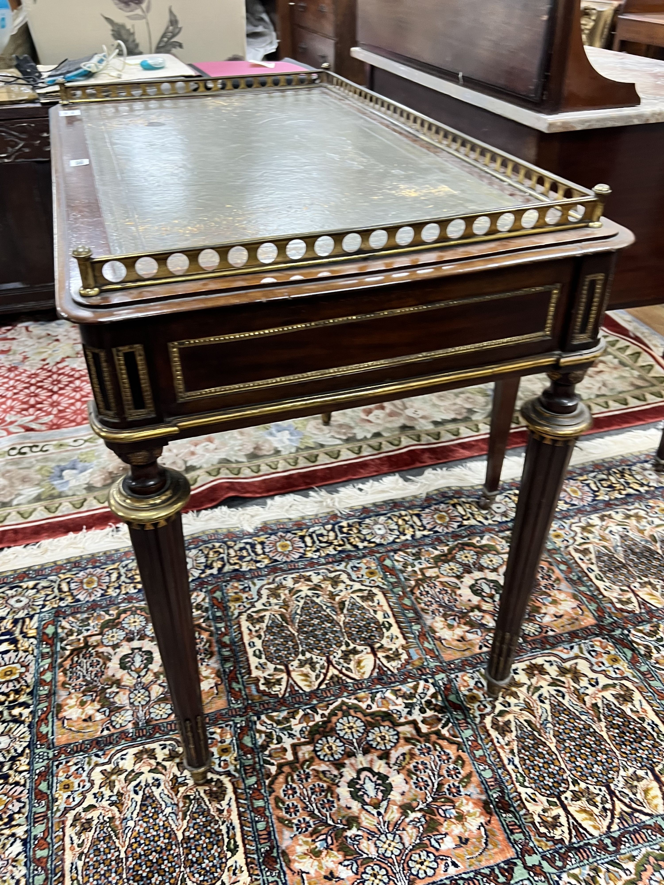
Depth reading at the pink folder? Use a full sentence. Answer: The distance from the camera to the pink folder is 6.5 feet.
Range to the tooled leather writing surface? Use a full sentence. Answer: The distance between the lens and the tooled leather writing surface is 3.9 feet.
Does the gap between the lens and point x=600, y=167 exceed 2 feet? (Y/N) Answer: Y
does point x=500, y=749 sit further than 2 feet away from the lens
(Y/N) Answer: Y
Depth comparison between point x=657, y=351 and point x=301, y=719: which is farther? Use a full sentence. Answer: Of point x=657, y=351 and point x=301, y=719, the more distant from the viewpoint is point x=657, y=351.
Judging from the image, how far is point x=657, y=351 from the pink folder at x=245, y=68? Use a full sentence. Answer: The distance separating point x=657, y=351 and the pink folder at x=245, y=68 is roughly 3.8 feet.
